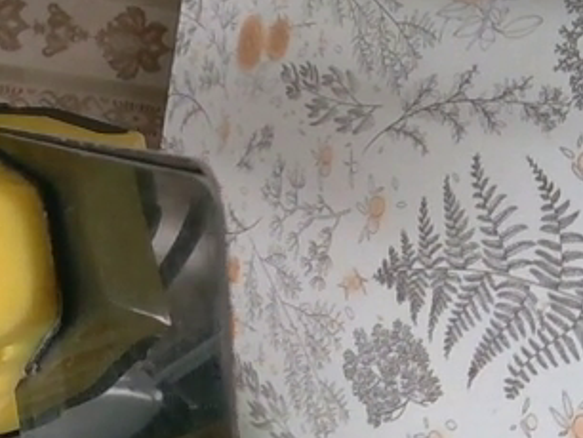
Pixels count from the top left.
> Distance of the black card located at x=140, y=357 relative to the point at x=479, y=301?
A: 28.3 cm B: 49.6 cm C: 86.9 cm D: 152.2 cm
A: 28.3 cm
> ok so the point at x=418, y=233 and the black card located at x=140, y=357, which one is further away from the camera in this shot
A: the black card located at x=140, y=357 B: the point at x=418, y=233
B: the point at x=418, y=233
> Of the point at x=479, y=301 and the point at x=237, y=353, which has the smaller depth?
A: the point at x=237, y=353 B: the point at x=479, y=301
B: the point at x=479, y=301
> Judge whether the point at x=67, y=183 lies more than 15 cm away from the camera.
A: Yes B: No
B: No
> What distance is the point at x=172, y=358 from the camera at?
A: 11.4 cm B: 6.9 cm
B: 6.9 cm
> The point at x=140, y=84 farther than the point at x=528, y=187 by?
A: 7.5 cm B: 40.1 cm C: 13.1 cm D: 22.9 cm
B: 40.1 cm
